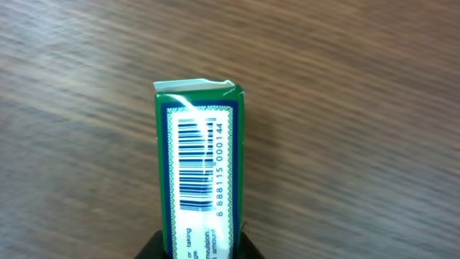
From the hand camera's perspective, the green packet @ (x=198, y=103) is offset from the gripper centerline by 0.051 m up.
